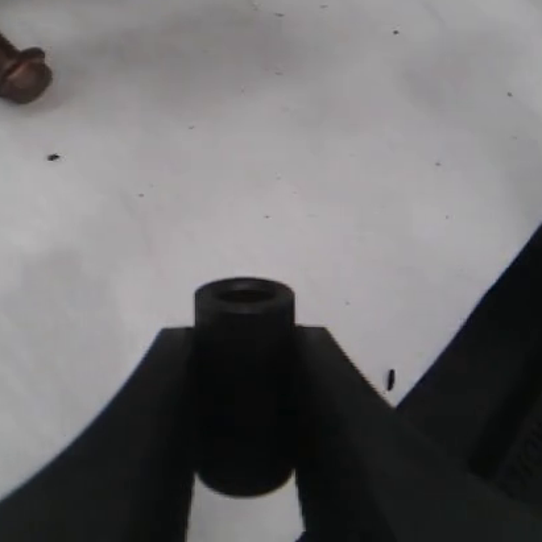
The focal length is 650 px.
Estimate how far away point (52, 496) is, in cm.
6.8
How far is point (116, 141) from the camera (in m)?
0.223
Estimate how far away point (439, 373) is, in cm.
25.5
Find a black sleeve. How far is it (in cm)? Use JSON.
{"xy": [245, 412], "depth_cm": 10.5}
